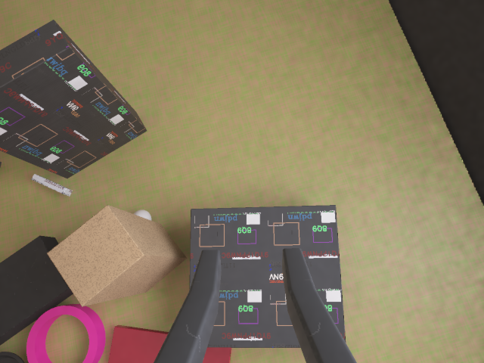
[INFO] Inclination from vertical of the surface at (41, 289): 90°
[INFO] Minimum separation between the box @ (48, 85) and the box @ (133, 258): 5.5in
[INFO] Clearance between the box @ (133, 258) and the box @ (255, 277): 1.0in
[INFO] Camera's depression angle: 76°
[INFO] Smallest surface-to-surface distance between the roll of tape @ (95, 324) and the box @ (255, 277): 5.4in
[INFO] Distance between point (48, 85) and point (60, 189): 8.3in
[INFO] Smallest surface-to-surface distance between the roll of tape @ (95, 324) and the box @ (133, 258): 2.9in
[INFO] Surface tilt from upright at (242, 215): 90°
